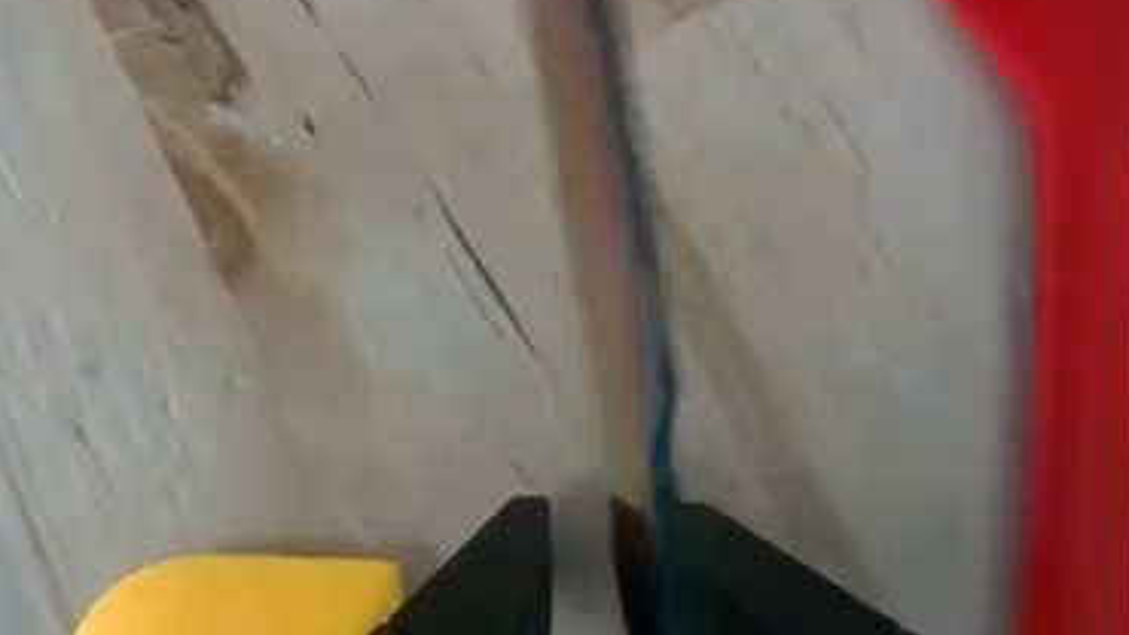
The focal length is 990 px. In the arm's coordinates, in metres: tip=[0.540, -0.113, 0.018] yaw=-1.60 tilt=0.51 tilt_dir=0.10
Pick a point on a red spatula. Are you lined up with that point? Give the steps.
Red spatula: pixel (1075, 16)
Where the gripper would land: (607, 563)
Gap right in the picture: about 0.046 m
Gap up in the picture: about 0.053 m
Picture right, in the arm's axes = (cos(yaw), sin(yaw)) = (cos(-1.60), sin(-1.60)) = (-0.029, -1.000)
Picture up, in the arm's axes = (-sin(yaw), cos(yaw)) = (1.000, -0.029)
Move = gap right * picture right + gap up * picture up = 0.046 * (-0.029, -1.000) + 0.053 * (1.000, -0.029) = (0.052, -0.048) m
New position = tip + move = (0.540, -0.113) + (0.052, -0.048) = (0.592, -0.161) m
Distance to move = sqrt(0.052^2 + (-0.048)^2) = 0.071 m
Lined up (within 0.02 m)? 0.071 >= 0.02, so no
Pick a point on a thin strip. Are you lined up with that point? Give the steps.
Thin strip: pixel (608, 291)
Where the gripper would land: (607, 563)
Gap right in the picture: about 0.000 m
Gap up in the picture: about 0.027 m
Picture right, in the arm's axes = (cos(yaw), sin(yaw)) = (cos(-1.60), sin(-1.60)) = (-0.029, -1.000)
Picture up, in the arm's axes = (-sin(yaw), cos(yaw)) = (1.000, -0.029)
Move = gap right * picture right + gap up * picture up = 0.000 * (-0.029, -1.000) + 0.027 * (1.000, -0.029) = (0.027, -0.001) m
New position = tip + move = (0.540, -0.113) + (0.027, -0.001) = (0.567, -0.114) m
Distance to move = sqrt(0.027^2 + (-0.001)^2) = 0.027 m
Lined up (within 0.02 m)? 0.027 >= 0.02, so no
